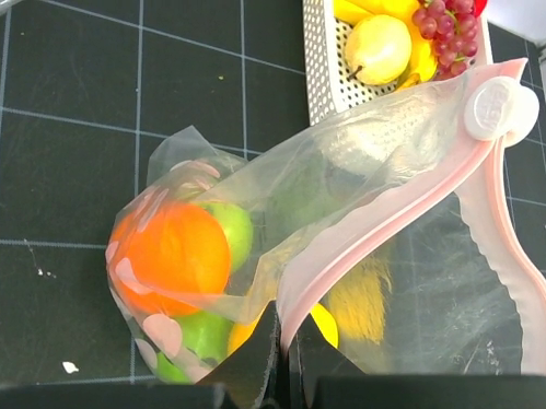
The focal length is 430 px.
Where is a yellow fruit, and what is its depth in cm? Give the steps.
Location: (378, 46)
Opposite edges: (345, 50), (410, 50)
Size in pixels = 410 - 345 = 65 px
Physical size ≈ 7.4 cm
Depth = focal length · physical size / size in pixels = 430 · 7.4 / 65 = 49.0 cm
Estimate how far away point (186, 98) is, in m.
0.414
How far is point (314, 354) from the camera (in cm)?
10.0
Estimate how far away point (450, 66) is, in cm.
51.9
